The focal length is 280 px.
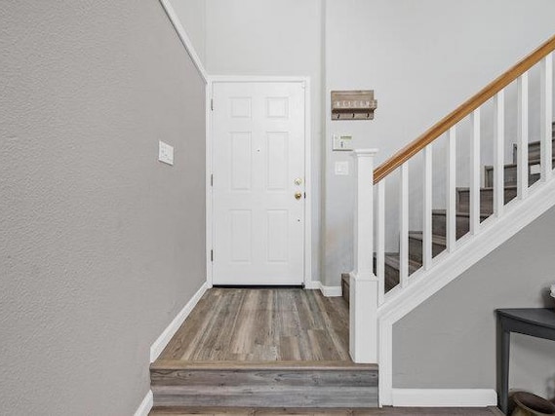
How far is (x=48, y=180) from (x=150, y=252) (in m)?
0.73

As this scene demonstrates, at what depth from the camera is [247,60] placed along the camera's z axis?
270 centimetres

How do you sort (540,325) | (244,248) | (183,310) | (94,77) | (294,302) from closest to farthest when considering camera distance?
(94,77) < (540,325) < (183,310) < (294,302) < (244,248)

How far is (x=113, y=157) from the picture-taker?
3.50 ft

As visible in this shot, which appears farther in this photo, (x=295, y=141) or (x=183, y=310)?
(x=295, y=141)

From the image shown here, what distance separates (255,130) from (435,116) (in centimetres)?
170

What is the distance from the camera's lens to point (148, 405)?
1311mm

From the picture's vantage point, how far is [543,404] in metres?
1.37

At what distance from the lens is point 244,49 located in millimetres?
2695

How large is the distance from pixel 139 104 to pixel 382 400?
1.89m

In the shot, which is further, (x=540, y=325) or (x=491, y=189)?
(x=491, y=189)

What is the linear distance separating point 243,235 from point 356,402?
1.69 m

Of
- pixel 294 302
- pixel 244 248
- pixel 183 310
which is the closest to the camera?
pixel 183 310

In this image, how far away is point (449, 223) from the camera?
1.45 metres

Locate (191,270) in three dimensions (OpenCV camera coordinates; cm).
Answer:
(-68, 50, 216)

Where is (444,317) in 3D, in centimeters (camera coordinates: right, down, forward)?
(86, 56, 145)

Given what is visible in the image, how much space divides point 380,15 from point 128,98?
249 cm

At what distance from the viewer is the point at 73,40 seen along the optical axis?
2.75ft

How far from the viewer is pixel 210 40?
8.76 feet

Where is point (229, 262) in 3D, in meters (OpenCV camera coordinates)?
(-0.48, 0.55, 2.73)

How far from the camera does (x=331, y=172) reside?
256 centimetres

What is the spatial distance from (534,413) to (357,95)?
2.36 m
